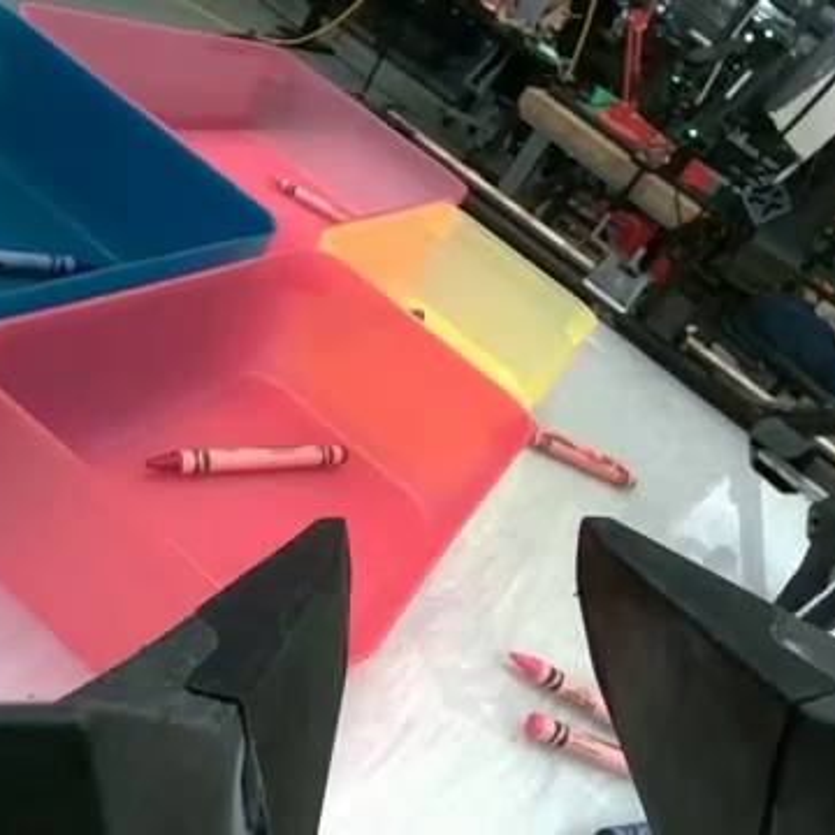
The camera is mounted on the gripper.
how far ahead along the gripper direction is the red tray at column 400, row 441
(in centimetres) Something like 22.9 cm.
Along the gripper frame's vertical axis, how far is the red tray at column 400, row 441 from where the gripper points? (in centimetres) Go 7.0 cm down.
